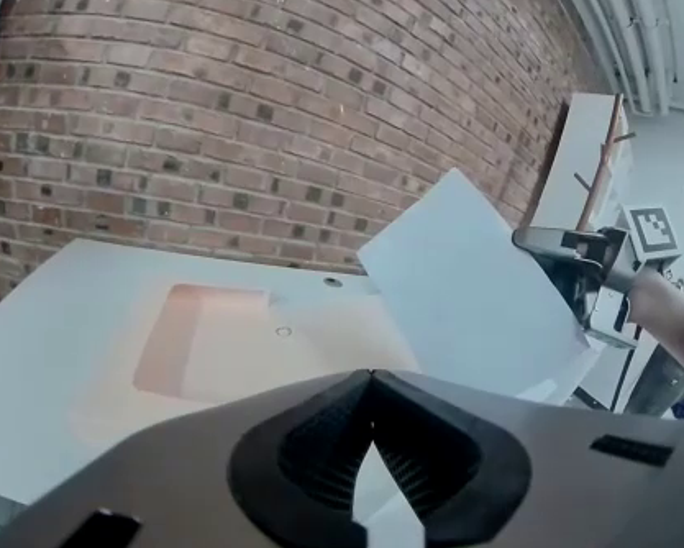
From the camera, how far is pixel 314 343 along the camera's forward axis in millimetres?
477

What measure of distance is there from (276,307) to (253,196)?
1.012 feet

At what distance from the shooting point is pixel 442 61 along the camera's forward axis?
60.3 cm

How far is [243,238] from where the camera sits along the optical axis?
68.3cm

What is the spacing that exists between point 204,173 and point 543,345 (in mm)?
745

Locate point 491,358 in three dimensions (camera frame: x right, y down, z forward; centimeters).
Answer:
(16.7, 10.0, 24.9)

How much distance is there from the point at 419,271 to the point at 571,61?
5.725ft

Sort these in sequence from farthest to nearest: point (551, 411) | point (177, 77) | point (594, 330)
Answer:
point (177, 77) > point (594, 330) > point (551, 411)

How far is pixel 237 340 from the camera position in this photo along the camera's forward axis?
42.7cm

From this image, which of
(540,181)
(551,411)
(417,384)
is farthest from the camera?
(540,181)

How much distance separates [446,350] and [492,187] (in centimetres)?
97.8

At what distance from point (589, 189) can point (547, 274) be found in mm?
819

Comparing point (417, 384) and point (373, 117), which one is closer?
point (417, 384)

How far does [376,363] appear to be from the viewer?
461 mm

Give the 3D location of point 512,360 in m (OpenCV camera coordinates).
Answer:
(0.187, 0.101, 0.235)

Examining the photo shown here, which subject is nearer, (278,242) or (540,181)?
(278,242)

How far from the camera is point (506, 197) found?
1004 millimetres

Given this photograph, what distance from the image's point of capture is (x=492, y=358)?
24.8cm

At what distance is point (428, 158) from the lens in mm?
765

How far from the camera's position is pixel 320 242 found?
774 mm

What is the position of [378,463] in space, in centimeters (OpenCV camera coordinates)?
(4.3, 26.1, 29.8)

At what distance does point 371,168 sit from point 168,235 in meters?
0.612

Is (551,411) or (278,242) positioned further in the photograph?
(278,242)
